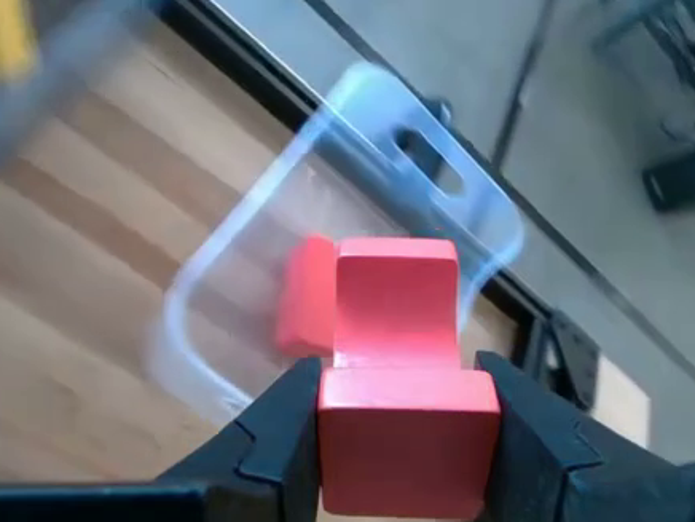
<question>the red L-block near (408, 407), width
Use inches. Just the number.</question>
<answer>1.1</answer>
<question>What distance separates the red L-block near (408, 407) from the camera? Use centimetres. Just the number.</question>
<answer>8.3</answer>
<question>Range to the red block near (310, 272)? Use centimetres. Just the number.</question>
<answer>27.8</answer>
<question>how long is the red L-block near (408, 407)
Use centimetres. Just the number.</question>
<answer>5.2</answer>
